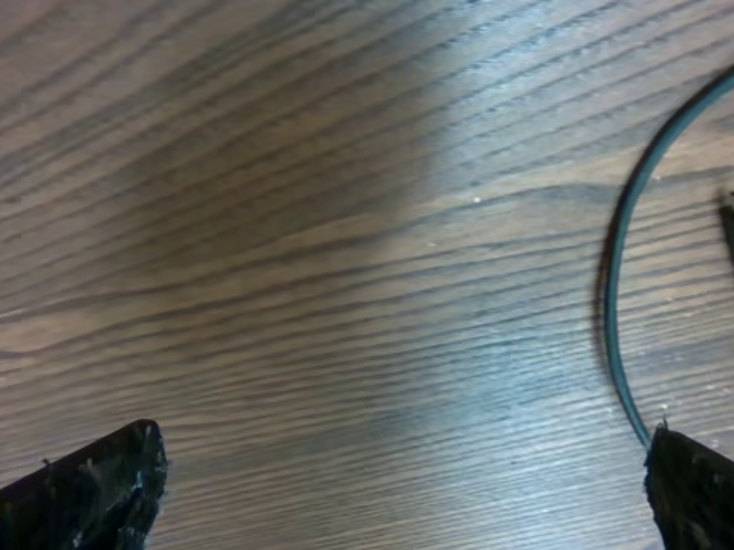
Depth to point (106, 515), please. Use cm. Tell me briefly.
Answer:
8.2 cm from the camera.
between point (312, 162) and point (334, 504) which is further from camera
Tell me briefly.
Answer:
Probably point (334, 504).
How far apart are point (355, 327) and point (334, 504) in real space, point to point? Use cm. Tell me briefly.
Answer:
Around 7.9 cm.
From where this photo was taken, how far away is point (355, 327)? Use cm. Tell me briefly.
Answer:
Roughly 16.8 cm from the viewpoint.
how far apart point (392, 381) and point (312, 162)
Use cm. Tell me briefly.
Answer:
Close to 7.9 cm.
How much distance separates the camera from point (392, 381)? Use cm. Answer in a sentence.
Answer:
I'd say 17.5 cm.
So how far is point (540, 361) from point (106, 515)? Use cm. Tell me briefly.
Answer:
Estimated: 13.3 cm.
Please tell me the depth of point (540, 361) as seen from the camera. Use cm. Tell me briefly.
Answer:
Approximately 16.8 cm.
